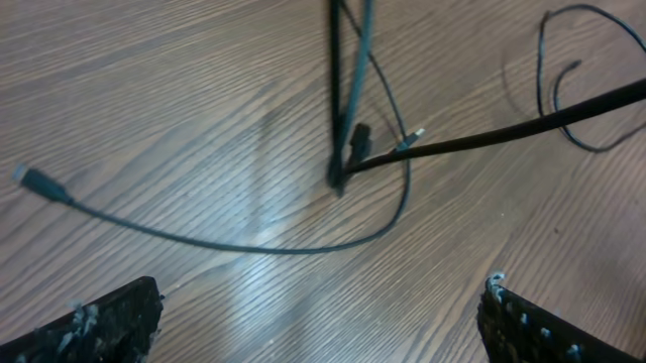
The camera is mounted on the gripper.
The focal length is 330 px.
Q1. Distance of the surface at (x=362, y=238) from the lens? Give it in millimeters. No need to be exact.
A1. 319

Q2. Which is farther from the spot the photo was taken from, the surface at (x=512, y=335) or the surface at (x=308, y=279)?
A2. surface at (x=308, y=279)

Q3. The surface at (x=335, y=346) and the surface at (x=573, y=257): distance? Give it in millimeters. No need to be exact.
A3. 313

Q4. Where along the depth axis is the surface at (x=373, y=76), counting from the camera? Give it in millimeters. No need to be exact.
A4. 383

